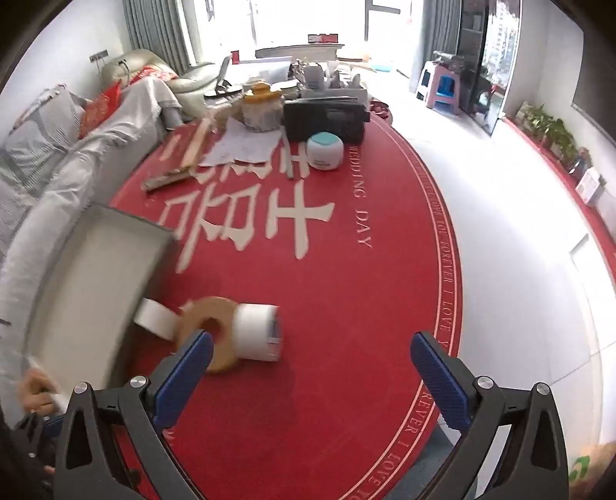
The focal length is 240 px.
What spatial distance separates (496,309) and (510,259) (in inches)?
12.27

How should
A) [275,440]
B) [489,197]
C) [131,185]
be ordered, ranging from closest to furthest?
[275,440] < [131,185] < [489,197]

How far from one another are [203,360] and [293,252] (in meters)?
0.197

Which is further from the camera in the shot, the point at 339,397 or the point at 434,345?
the point at 339,397

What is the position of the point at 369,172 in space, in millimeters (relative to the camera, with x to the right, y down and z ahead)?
(104, -161, 390)

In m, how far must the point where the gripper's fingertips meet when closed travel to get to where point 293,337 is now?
0.108

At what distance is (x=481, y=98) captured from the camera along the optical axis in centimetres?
142.5

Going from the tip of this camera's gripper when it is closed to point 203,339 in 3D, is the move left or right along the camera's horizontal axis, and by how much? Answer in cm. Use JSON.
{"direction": "left", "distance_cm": 5.3}

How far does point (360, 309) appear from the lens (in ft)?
0.820

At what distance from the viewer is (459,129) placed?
59.04 inches

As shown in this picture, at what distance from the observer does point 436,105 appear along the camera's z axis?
1704 mm

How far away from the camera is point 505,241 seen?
838 millimetres

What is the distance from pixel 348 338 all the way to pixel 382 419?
0.304 ft

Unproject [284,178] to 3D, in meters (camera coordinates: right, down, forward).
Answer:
(-0.042, -0.136, 0.361)

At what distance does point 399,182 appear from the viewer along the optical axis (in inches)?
15.10

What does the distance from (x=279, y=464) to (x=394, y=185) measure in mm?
421

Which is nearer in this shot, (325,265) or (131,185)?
(325,265)

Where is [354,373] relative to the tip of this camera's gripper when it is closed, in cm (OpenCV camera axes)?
(4.1, 7.1, 8.2)

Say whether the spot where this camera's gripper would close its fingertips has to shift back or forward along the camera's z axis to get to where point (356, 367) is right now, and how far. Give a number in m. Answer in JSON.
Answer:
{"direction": "forward", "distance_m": 0.086}

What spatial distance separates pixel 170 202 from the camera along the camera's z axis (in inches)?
12.63

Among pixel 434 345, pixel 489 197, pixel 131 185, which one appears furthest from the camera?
pixel 489 197

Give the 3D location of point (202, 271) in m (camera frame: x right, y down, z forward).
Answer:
(-0.128, 0.010, 0.261)

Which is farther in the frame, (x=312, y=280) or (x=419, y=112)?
(x=419, y=112)

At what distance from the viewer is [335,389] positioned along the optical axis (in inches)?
7.96

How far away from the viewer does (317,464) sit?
160 mm

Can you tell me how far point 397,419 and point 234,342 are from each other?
6.82 inches
